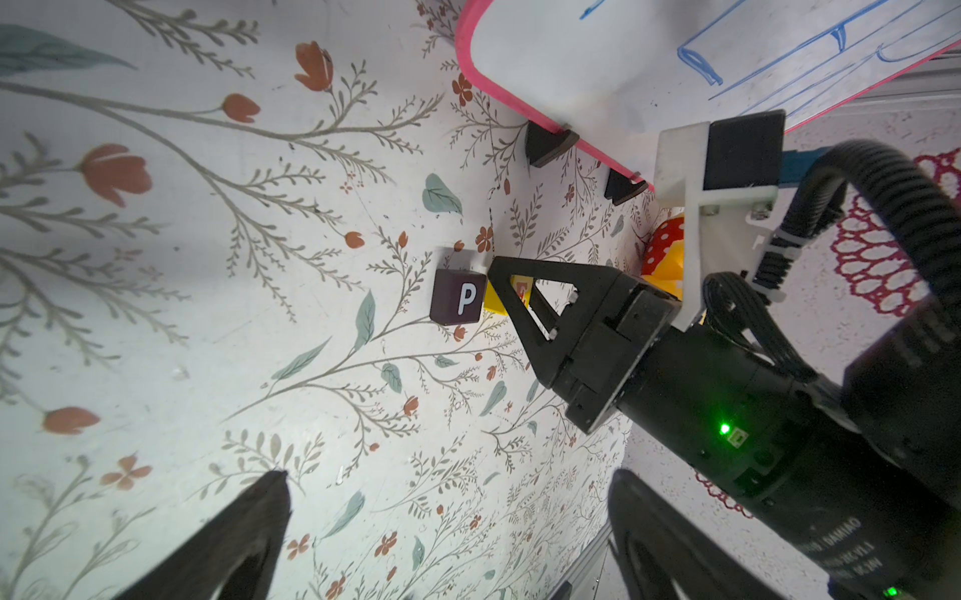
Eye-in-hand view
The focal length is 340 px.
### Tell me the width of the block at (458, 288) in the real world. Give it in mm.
31 millimeters

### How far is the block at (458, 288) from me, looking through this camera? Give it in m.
0.191 meters

